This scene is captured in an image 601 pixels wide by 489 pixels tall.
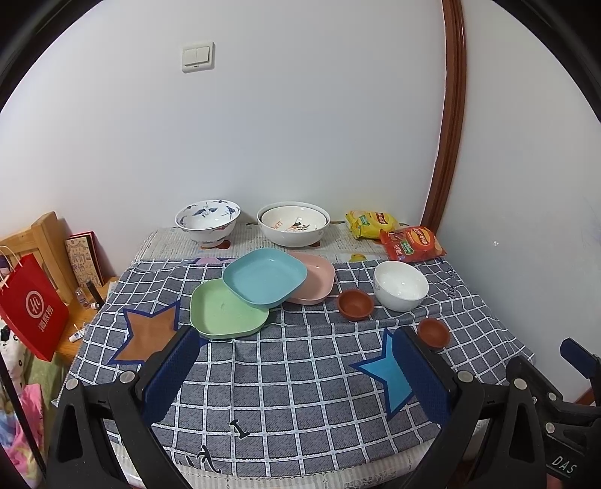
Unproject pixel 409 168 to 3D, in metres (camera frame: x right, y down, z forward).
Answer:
(0.391, -0.325, 0.687)

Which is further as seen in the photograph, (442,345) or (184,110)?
(184,110)

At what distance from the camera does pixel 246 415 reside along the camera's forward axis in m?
0.263

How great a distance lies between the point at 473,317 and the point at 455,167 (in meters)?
0.528

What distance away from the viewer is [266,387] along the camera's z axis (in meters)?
0.303

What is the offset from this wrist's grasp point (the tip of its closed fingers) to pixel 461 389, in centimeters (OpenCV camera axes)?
(5.8, 1.0, -7.4)

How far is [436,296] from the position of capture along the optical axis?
0.460 meters

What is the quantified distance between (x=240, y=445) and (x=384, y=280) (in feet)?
1.367

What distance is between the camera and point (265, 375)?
0.320m

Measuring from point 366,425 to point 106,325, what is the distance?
1.583ft

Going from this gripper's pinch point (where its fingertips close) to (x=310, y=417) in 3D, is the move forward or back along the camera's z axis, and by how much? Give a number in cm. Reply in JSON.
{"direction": "forward", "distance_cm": 13.9}

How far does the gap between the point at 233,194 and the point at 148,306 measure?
416mm

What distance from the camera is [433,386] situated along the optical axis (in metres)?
0.067

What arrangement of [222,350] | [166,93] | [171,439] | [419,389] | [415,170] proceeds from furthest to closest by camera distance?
[415,170]
[166,93]
[222,350]
[171,439]
[419,389]

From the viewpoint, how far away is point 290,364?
0.340 m

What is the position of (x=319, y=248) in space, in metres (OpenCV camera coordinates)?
(0.060, -0.036, 0.614)

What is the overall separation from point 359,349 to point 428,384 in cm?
31.8

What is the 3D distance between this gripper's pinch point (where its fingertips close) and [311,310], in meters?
0.313

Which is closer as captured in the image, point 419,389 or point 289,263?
point 419,389

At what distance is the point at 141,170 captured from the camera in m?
0.552

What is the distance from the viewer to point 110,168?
1.697 feet

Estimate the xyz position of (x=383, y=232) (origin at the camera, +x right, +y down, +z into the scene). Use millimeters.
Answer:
(238, -82, 604)

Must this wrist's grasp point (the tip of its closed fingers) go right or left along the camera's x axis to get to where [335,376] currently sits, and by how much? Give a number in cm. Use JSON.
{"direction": "right", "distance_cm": 5.9}

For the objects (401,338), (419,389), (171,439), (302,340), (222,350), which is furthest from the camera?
(302,340)

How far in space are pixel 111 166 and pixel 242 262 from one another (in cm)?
57.5

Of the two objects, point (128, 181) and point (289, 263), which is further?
point (128, 181)

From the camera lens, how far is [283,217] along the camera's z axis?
681mm
